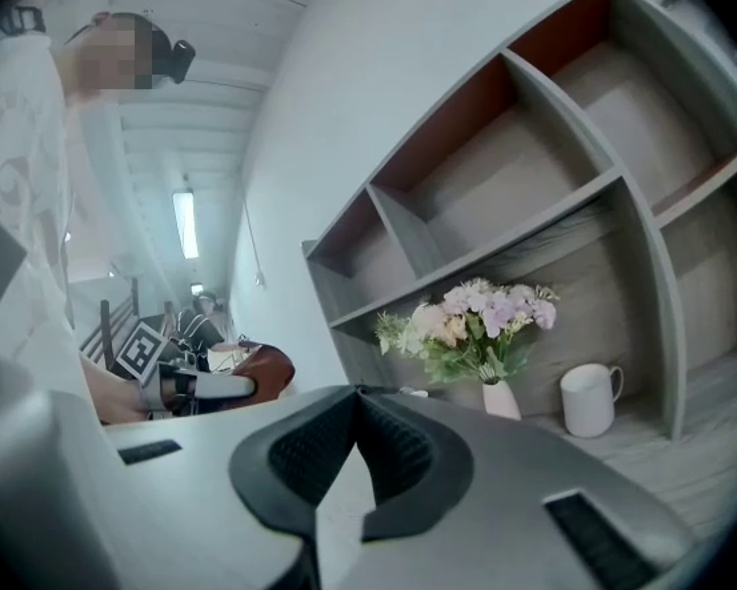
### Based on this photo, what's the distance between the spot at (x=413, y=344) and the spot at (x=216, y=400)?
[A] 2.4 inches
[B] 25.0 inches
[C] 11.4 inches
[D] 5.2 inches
C

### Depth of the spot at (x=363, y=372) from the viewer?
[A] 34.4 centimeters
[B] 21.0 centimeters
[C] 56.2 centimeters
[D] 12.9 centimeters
C

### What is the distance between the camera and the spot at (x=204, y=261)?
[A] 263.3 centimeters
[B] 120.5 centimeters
A

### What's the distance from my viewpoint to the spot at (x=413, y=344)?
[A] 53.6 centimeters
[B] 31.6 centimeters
B

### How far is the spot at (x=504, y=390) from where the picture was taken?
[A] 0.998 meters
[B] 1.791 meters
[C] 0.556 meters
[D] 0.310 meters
D

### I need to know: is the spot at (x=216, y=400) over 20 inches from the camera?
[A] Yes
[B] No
B

